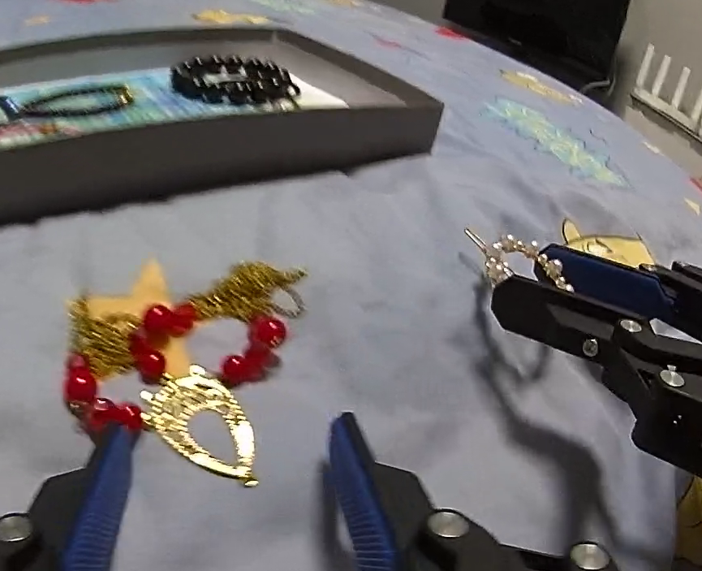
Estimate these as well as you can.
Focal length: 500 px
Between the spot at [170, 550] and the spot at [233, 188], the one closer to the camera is the spot at [170, 550].
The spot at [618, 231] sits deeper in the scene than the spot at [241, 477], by eighteen centimetres.
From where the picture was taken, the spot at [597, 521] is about fourteen centimetres away.
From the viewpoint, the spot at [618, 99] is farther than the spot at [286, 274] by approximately one hundred eighteen centimetres.
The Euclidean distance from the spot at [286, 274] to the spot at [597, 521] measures fourteen centimetres.
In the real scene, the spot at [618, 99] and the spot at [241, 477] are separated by one hundred sixty-five centimetres, point to point.
